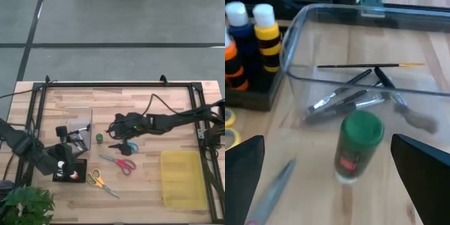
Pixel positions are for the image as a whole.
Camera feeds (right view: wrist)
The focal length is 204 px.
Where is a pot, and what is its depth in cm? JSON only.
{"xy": [361, 142], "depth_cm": 15.0}
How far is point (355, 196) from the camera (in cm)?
21.9
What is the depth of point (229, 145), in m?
0.255
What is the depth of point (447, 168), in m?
0.069
